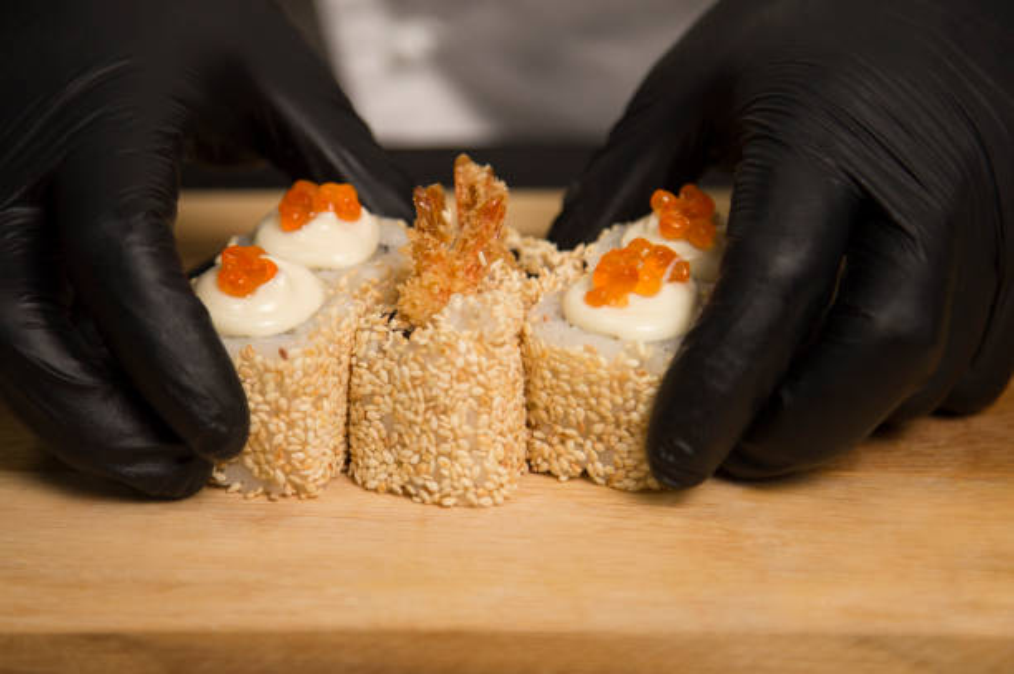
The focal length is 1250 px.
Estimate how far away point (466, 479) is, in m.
0.253
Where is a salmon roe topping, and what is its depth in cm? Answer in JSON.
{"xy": [635, 274], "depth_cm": 25.3}
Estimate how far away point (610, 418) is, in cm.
25.4
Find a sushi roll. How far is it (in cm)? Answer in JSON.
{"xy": [446, 358], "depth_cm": 24.7}
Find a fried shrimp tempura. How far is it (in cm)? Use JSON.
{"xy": [454, 240], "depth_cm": 26.1}
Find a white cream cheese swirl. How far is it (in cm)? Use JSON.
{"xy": [635, 313], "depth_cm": 25.4}
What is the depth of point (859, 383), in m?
0.237
